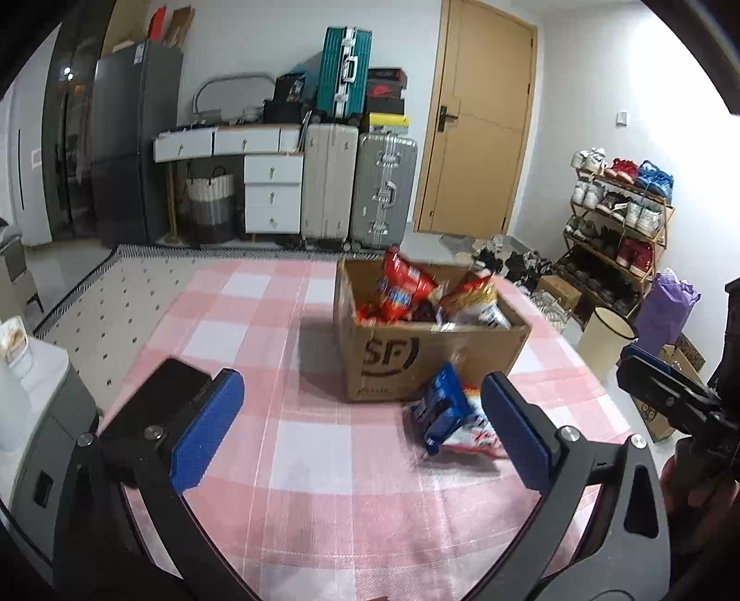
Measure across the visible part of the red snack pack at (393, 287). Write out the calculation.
Actual size ≈ 6.5 cm
Edge pixels: (379, 304), (414, 265)
Size in pixels = √((414 − 379)² + (304 − 265)²) = 52 px
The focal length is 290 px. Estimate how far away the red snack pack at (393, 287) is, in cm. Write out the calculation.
Depth = focal length × actual size ÷ size in pixels = 290 × 6.5 ÷ 52 = 36.2 cm
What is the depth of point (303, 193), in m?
1.592
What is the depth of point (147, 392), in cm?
23.7
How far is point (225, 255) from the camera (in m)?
1.557
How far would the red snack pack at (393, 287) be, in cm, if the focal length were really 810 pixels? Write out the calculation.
Depth = focal length × actual size ÷ size in pixels = 810 × 6.5 ÷ 52 = 101.2 cm
